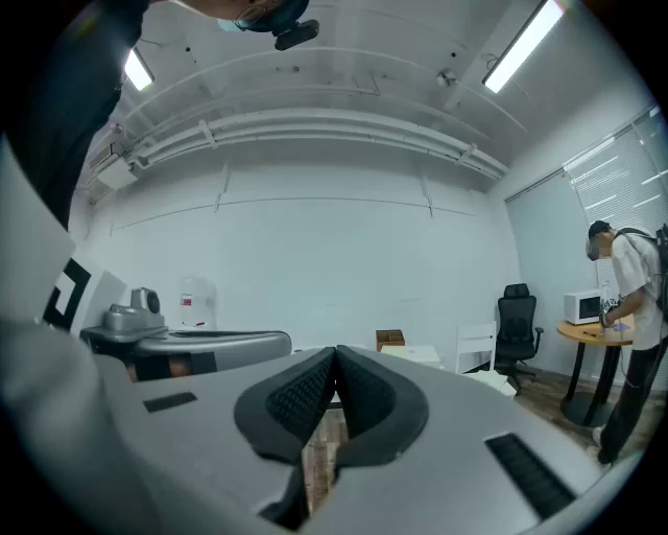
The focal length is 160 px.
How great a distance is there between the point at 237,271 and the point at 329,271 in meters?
0.90

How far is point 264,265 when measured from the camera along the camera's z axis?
143.2 centimetres

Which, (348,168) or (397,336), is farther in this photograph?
(348,168)

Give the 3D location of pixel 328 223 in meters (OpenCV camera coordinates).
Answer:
(-0.083, -0.457, 1.556)

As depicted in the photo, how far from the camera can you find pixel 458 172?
192.2 cm

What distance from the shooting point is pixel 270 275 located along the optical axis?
142.4 centimetres

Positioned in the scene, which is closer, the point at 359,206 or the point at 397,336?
the point at 397,336

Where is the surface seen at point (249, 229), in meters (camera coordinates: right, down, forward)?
(-0.879, -0.398, 1.470)

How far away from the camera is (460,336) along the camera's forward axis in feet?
3.48

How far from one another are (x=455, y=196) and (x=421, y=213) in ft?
2.55

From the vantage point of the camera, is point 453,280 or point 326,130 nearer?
point 326,130

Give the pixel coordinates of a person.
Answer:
(626,312)

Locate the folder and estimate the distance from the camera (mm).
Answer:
[408,353], 767 mm

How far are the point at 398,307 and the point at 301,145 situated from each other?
7.328 feet

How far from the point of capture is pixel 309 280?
4.760ft

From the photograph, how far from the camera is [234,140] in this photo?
4.063 ft

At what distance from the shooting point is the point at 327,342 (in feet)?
4.52

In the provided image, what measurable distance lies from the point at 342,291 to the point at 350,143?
1892 mm

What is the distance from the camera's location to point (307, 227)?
1.53 metres
